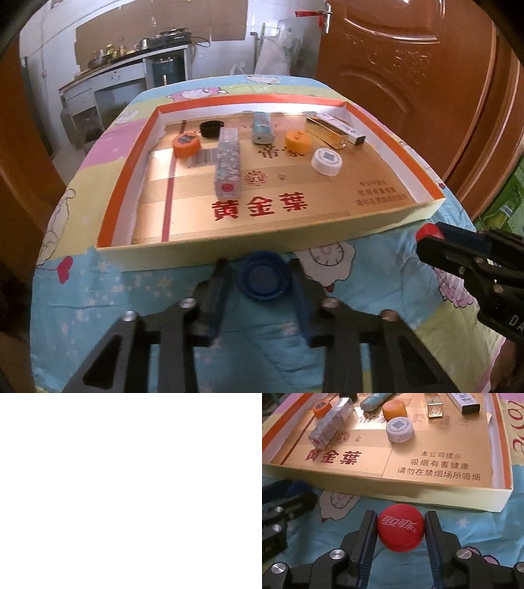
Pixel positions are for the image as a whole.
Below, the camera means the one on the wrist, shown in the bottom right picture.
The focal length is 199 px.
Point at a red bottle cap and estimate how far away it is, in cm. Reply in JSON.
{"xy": [400, 527], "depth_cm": 11.3}
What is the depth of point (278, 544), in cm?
10.6
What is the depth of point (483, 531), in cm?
13.7
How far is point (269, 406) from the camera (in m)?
2.095
